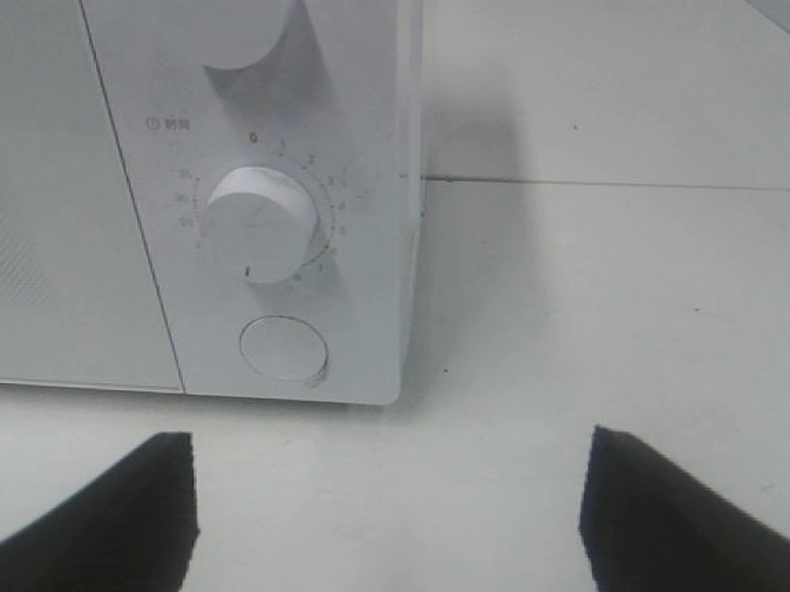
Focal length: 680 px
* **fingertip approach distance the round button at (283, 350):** 15.5 centimetres
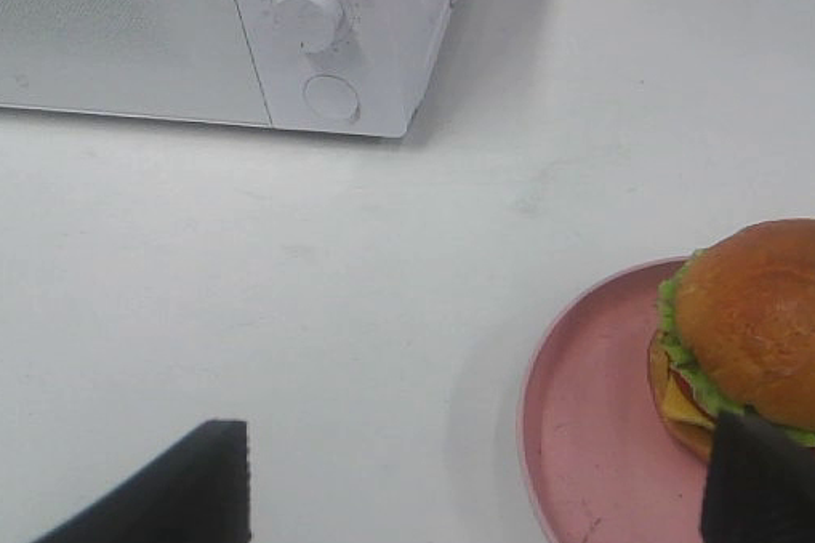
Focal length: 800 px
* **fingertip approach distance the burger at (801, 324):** 18.9 centimetres
